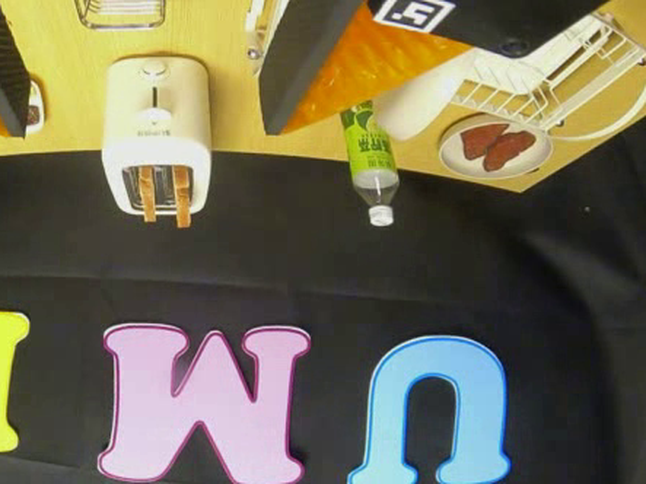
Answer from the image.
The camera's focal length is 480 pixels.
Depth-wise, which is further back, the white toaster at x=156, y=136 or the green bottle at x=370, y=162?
The green bottle.

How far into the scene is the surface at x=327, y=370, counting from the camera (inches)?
30.0 inches.

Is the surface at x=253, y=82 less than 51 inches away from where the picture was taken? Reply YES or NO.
YES.

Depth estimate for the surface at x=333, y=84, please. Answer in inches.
5.0 inches.

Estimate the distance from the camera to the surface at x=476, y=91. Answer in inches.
24.2 inches.

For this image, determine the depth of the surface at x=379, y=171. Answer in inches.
23.4 inches.

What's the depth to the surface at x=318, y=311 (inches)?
31.2 inches.

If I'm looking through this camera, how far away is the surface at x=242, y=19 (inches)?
19.1 inches.

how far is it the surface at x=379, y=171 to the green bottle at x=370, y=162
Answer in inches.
0.6 inches.

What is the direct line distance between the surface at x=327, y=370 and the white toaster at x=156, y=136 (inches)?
19.9 inches.

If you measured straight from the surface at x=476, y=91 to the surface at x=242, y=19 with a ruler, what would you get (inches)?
12.8 inches.

